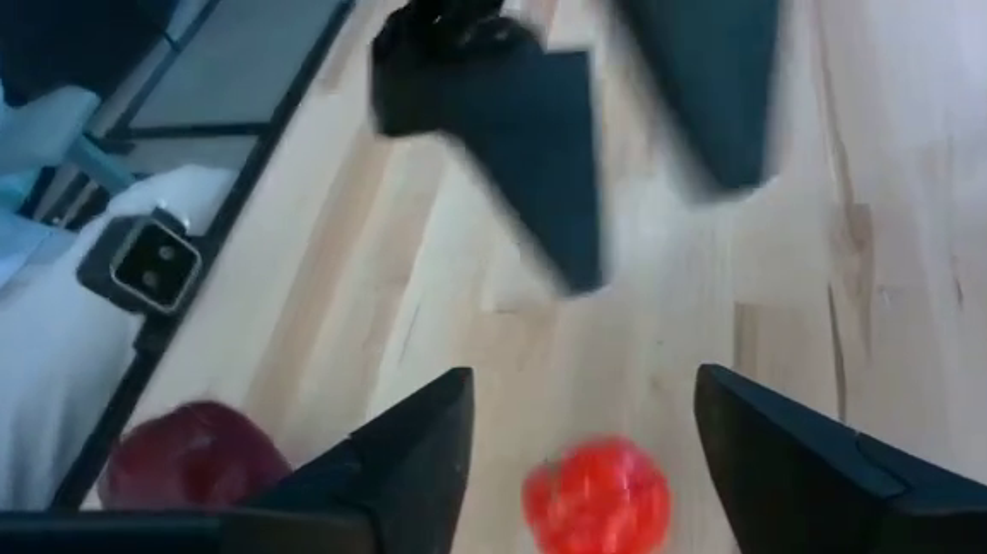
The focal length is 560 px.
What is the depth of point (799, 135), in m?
0.320
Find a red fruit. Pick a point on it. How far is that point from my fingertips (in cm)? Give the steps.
Where the fingertips would meet: at (598, 396), depth ≈ 10.9 cm
Red fruit: at (596, 506), depth ≈ 18.9 cm
Ahead = object depth - fingertip depth = 18.9 - 10.9 = 8.0 cm
Right of the fingertips ≈ 0.7 cm
Down from the fingertips ≈ 5.1 cm
Total distance = √(ahead² + right² + down²) = √(8.0² + 0.7² + 5.1²) = 9.5 cm
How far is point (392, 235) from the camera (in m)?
0.340
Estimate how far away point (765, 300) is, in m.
0.271
